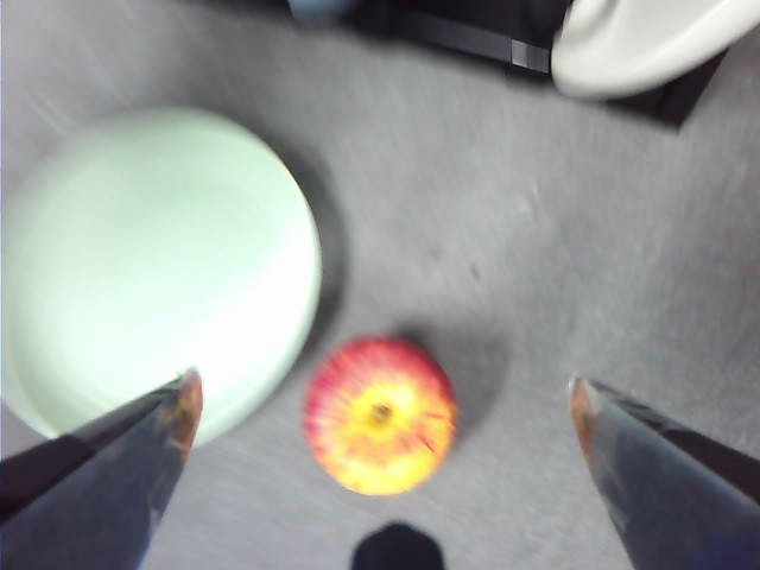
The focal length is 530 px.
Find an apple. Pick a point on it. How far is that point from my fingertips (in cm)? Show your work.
Where the fingertips would meet: at (388, 386), depth ≈ 13.4 cm
Apple: at (381, 403), depth ≈ 22.9 cm
Ahead = object depth − fingertip depth = 22.9 − 13.4 = 9.5 cm
Right of the fingertips ≈ -0.3 cm
Down from the fingertips ≈ 2.5 cm
Total distance = √(ahead² + right² + down²) = √(9.5² + (-0.3)² + 2.5²) = 9.8 cm
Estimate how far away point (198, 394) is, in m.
0.13
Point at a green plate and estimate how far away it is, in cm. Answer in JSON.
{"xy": [162, 244], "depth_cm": 33.1}
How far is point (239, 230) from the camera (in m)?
0.32
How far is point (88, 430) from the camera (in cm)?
9.7
